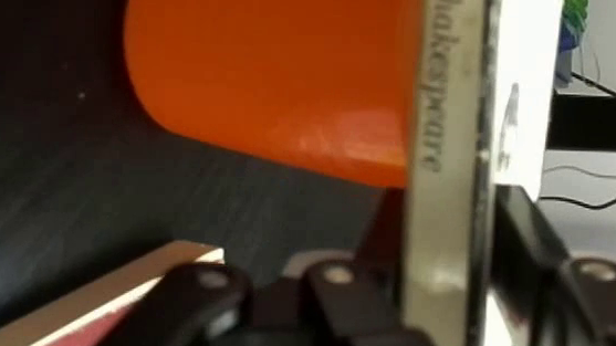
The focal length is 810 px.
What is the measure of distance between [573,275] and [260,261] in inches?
6.95

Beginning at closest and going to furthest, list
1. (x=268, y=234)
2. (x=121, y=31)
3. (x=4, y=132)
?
(x=4, y=132) → (x=121, y=31) → (x=268, y=234)

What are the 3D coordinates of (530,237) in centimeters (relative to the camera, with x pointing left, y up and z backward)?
(-3.8, -1.1, -13.8)

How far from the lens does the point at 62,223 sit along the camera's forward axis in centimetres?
20.2

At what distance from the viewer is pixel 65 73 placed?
0.649ft

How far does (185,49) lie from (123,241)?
0.058 meters

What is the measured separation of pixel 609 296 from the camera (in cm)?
11.7

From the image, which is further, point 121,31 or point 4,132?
point 121,31

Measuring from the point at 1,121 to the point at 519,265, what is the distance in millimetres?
117

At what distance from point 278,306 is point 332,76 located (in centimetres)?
7.5

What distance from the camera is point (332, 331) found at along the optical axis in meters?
0.111

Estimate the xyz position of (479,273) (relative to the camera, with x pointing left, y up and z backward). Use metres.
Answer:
(-0.028, -0.016, -0.134)

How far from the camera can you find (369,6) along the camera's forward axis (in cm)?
17.2

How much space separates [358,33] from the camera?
174 mm

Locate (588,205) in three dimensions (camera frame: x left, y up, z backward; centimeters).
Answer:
(-37.0, -4.2, -107.8)

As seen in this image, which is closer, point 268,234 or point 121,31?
point 121,31

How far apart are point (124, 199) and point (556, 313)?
5.31 inches

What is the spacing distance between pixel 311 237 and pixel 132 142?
0.119m

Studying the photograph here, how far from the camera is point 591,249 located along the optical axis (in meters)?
1.047

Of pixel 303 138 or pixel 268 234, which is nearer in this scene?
pixel 303 138

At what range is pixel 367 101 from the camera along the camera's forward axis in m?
0.177

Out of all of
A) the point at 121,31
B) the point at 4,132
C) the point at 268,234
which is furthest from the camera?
the point at 268,234

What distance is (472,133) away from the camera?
13.2 cm
